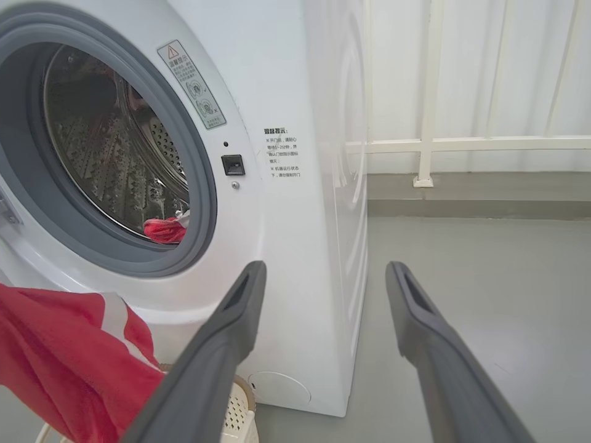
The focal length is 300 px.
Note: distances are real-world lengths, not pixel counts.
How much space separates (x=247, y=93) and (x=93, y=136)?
1.650 feet

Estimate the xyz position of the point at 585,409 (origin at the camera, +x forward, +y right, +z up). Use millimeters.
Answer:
(432, 465, -304)

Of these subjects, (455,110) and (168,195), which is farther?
(455,110)

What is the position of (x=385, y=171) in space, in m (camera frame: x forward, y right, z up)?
(1.141, 0.345, 0.193)

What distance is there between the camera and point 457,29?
0.852 m

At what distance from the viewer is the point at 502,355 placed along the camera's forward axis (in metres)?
0.540

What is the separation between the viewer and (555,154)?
97.2 cm

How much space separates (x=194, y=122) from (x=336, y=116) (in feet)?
0.476

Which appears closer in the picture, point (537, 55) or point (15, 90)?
point (15, 90)

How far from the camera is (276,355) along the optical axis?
0.429m

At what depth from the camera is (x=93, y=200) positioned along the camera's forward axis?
526 mm

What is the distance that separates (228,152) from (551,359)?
0.666 metres

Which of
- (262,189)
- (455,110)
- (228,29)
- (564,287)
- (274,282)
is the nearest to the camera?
(228,29)

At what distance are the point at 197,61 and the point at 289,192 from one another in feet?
0.464

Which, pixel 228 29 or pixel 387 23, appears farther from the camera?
pixel 387 23

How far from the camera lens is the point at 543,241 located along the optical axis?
792 millimetres

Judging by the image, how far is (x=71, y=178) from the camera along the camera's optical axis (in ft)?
1.646

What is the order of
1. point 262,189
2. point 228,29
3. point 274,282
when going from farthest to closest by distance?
point 274,282, point 262,189, point 228,29

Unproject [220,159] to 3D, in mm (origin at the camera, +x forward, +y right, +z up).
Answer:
(315, -77, 65)

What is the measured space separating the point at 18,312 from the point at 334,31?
374 millimetres

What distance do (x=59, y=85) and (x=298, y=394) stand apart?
0.600 m

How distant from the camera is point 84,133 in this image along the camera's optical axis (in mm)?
571

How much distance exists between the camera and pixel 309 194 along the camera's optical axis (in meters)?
0.284
